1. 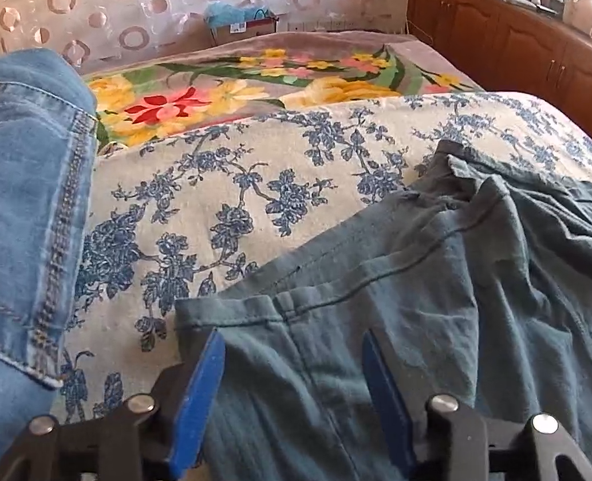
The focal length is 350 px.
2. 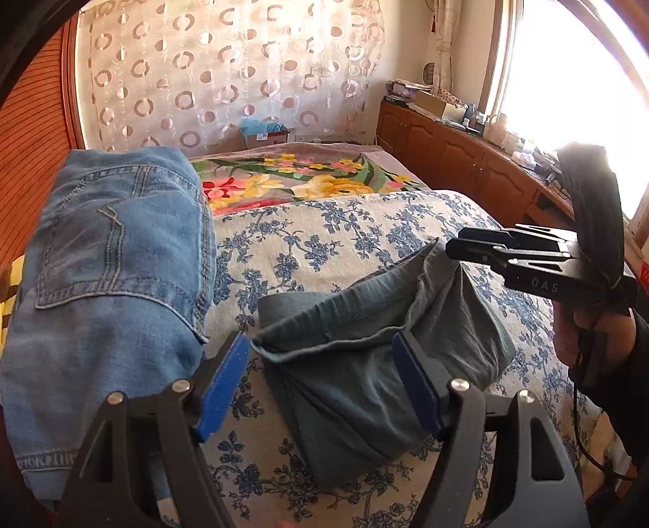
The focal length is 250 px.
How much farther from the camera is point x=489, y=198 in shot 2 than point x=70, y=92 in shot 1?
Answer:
100.9 cm
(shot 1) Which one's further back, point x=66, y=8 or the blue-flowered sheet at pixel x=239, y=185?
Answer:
Point x=66, y=8
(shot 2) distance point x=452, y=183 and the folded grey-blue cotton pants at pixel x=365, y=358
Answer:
About 163.1 cm
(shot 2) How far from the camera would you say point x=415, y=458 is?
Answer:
About 13.1 cm
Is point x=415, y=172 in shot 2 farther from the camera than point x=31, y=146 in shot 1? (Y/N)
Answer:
Y
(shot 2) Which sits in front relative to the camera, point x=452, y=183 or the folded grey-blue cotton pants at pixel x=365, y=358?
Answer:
The folded grey-blue cotton pants at pixel x=365, y=358
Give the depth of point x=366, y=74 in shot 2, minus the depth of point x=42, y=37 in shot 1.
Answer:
27.4 cm
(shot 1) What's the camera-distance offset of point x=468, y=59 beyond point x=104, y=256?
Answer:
About 127.1 cm
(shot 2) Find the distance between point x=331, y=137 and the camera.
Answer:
About 188.2 cm
